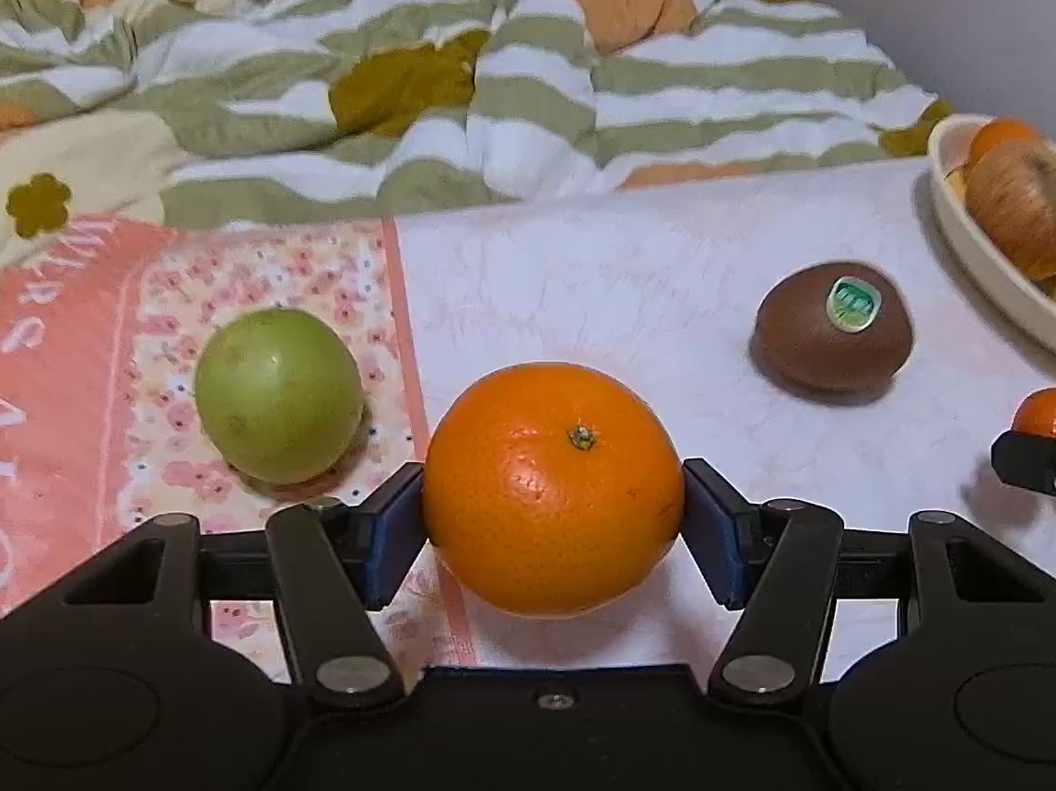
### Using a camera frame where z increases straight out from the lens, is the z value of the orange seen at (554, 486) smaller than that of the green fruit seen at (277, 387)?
Yes

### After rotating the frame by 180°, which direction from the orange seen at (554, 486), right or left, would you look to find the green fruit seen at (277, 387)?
Right

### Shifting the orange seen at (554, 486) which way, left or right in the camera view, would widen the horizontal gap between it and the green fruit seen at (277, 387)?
Right

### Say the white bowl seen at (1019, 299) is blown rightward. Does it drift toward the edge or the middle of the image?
The edge

